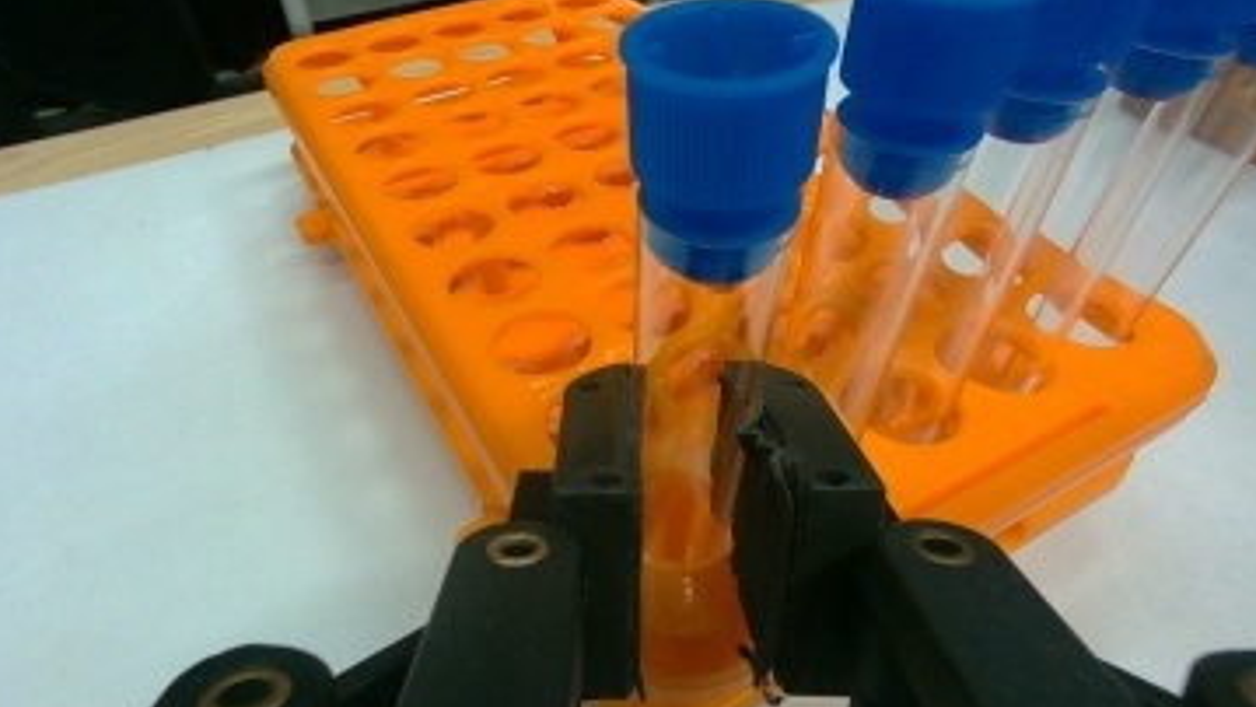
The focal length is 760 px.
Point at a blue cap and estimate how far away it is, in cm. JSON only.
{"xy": [729, 57], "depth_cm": 6.5}
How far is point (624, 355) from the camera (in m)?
0.140
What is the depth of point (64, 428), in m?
0.195
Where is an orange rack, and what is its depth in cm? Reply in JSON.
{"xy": [449, 103], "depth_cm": 21.2}
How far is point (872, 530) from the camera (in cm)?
7.5
